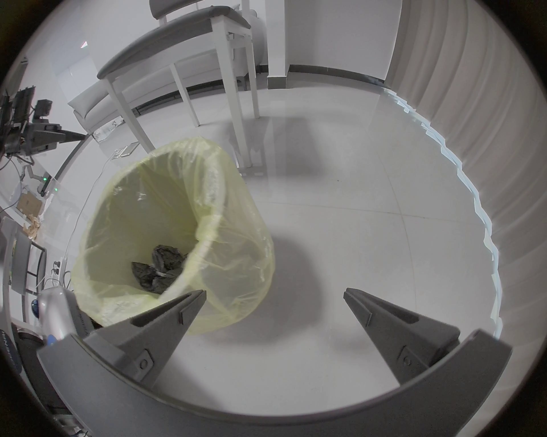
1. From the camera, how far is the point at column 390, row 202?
15.4 in.
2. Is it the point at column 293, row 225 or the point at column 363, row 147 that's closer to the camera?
The point at column 293, row 225.
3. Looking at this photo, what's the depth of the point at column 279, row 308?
11.3 in.
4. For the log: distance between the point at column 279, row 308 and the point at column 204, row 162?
11.9 in.
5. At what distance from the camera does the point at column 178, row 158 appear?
7.0 in.
